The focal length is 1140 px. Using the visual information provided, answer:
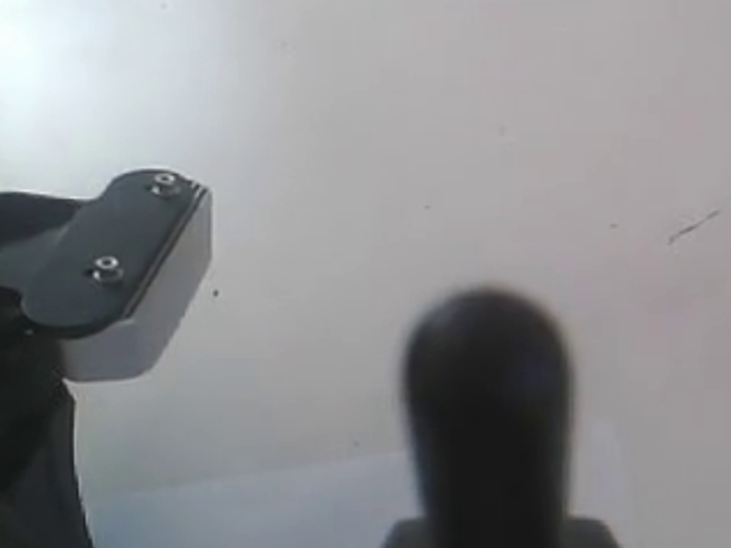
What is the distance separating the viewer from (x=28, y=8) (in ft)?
2.329

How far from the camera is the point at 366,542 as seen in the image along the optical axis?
0.401m

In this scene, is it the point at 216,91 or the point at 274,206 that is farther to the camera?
the point at 216,91

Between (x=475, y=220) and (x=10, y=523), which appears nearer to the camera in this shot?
(x=10, y=523)

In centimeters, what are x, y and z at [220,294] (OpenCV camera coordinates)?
(-6.2, 0.9, 50.4)

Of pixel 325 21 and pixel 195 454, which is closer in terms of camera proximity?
pixel 195 454

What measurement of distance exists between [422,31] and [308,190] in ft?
0.434

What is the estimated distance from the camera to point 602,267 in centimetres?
47.3

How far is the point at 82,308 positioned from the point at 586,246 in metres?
0.249

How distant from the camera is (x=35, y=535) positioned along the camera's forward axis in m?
0.373

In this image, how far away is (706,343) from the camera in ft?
1.421

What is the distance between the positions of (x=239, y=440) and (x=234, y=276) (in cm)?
9.2

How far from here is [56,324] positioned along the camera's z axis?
0.967 feet

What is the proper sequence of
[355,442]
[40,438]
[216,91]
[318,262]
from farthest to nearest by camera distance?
[216,91]
[318,262]
[355,442]
[40,438]

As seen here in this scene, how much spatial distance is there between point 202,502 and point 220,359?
0.070 m

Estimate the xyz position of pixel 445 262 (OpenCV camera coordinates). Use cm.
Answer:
(3.4, -0.5, 49.1)

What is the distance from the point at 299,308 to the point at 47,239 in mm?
171

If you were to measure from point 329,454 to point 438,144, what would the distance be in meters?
0.182

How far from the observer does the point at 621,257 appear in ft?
1.556

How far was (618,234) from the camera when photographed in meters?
0.484

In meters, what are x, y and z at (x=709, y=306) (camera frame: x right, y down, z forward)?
(0.138, 0.013, 0.447)

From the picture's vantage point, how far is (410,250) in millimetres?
501

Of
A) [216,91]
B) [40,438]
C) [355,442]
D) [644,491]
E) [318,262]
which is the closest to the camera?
[40,438]
